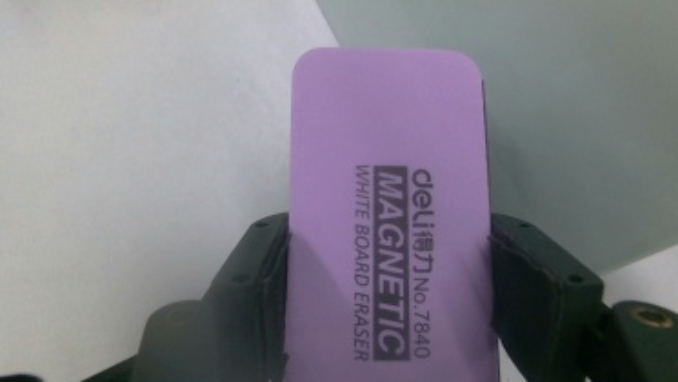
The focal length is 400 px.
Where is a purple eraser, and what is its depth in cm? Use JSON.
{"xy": [393, 377], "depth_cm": 8.0}
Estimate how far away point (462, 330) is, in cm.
8.1
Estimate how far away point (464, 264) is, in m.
0.083
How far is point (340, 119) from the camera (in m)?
0.086
